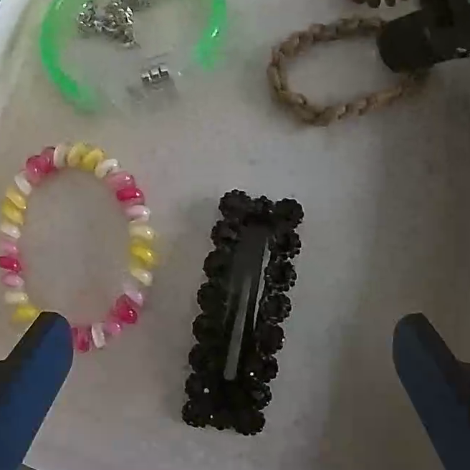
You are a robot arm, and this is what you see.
0.01 m: is the black beaded hair clip @ column 233, row 361 wider than that? Return a boolean.
=> True
camera to the white tray distance pls
In metres, please. Leave out the unit.
=> 0.148
Tell me the distance from the viewpoint to the black beaded hair clip @ column 233, row 361. In metres, please. Leave out the unit.
=> 0.132
Please determine how far apart the black beaded hair clip @ column 233, row 361 and the white tray @ column 424, row 199 are. In metres, please. Leave out the unit.
=> 0.086
